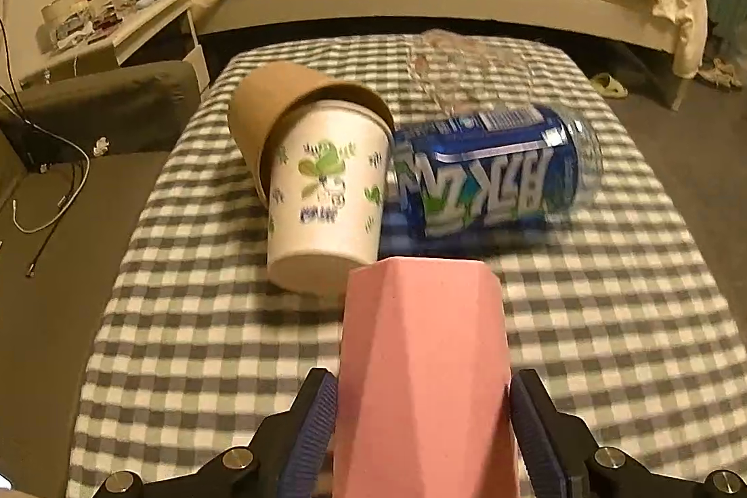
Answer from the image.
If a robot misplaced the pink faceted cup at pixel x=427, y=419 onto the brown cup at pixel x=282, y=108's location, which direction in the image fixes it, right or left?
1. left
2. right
2. right

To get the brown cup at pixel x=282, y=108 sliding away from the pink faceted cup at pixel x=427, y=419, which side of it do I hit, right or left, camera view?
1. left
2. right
2. right

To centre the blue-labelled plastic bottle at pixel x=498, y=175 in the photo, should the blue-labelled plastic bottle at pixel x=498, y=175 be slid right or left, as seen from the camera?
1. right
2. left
2. left

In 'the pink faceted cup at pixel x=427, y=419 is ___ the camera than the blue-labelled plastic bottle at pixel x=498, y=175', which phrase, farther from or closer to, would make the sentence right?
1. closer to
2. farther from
1. closer to

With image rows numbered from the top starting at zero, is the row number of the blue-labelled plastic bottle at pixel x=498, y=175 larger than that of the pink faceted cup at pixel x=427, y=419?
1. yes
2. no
2. no

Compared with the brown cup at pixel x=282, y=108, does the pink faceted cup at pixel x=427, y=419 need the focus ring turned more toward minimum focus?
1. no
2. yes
2. yes

